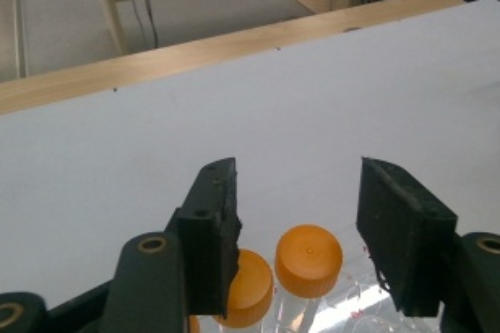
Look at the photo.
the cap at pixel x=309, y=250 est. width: 0.020m
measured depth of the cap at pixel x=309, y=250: 0.110m
